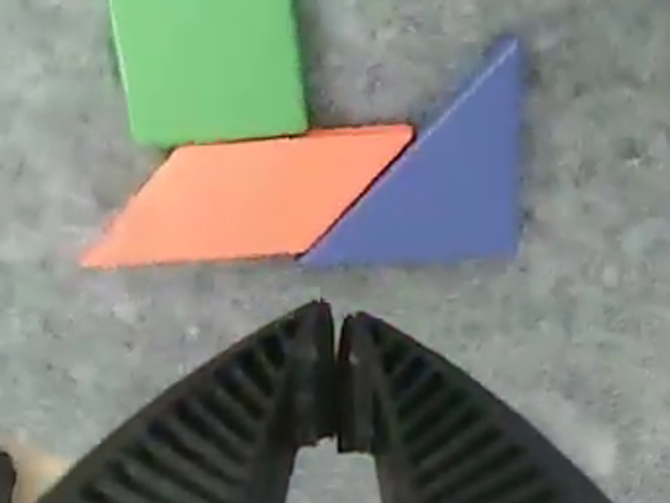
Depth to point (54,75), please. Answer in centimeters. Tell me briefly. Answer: Looks like 18.6 centimetres.
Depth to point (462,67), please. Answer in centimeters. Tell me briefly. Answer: Looks like 18.8 centimetres.
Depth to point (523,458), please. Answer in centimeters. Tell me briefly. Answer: Looks like 9.9 centimetres.
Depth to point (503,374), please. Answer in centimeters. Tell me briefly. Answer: Looks like 21.8 centimetres.
